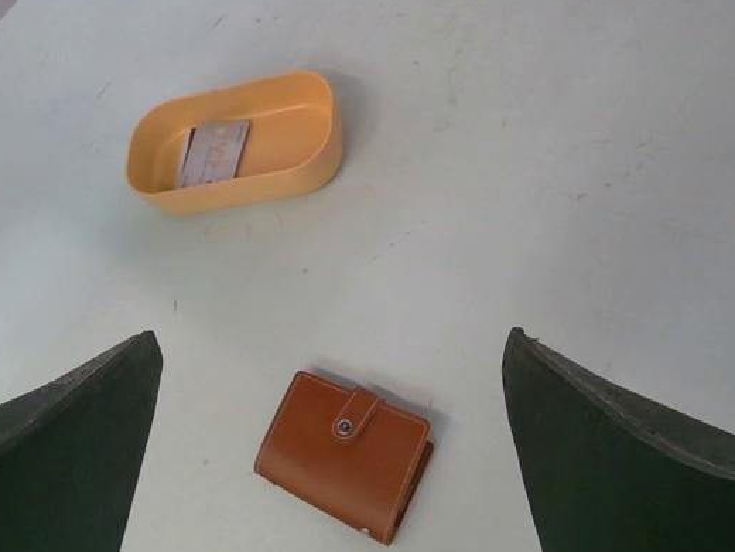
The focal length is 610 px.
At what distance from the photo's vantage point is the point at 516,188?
464mm

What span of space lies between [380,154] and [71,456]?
0.436 m

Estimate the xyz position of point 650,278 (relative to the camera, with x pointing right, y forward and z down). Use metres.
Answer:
(0.187, 0.411, 0.001)

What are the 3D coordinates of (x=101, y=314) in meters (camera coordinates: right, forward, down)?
(-0.231, 0.516, 0.034)

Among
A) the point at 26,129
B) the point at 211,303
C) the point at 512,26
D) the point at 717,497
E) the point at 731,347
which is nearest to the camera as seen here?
the point at 717,497

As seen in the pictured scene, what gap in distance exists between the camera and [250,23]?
2.025 feet

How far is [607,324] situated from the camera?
0.406 metres

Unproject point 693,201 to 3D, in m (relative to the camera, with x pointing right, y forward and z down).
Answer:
(0.222, 0.425, -0.051)

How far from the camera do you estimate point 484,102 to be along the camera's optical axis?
50.3 cm

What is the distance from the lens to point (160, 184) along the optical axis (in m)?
0.549

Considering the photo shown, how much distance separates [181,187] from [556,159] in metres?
0.318

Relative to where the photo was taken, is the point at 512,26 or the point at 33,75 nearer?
the point at 512,26

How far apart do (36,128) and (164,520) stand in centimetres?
45.1

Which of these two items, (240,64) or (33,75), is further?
(33,75)

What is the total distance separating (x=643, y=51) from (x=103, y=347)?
49.7 cm

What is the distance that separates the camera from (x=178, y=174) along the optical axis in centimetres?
54.9

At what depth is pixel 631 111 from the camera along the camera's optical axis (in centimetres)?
46.6

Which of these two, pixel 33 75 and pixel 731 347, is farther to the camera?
pixel 33 75

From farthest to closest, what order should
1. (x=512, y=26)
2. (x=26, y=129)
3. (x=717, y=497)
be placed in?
(x=26, y=129) → (x=512, y=26) → (x=717, y=497)

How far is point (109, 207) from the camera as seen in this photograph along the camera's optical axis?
1.855 feet

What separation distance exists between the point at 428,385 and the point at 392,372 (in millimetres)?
28

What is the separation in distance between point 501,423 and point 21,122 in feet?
1.954

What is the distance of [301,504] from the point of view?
1.337ft
